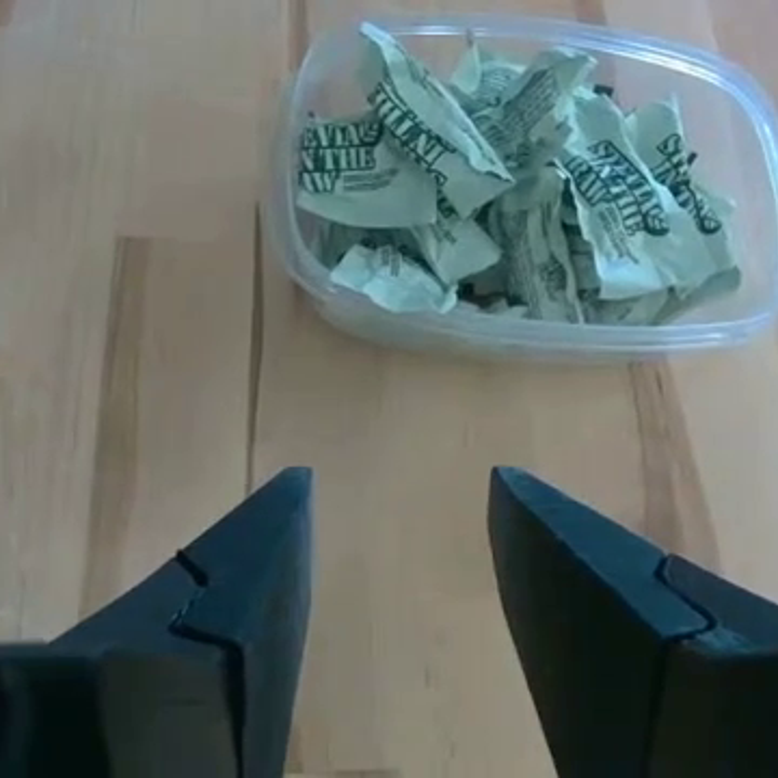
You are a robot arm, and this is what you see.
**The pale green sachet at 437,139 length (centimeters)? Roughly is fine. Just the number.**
5

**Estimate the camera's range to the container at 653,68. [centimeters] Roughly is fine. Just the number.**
21

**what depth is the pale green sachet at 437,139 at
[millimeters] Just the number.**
187

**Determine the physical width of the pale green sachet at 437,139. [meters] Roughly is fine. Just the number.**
0.02

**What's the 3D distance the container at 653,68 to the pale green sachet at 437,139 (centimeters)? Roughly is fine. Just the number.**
8

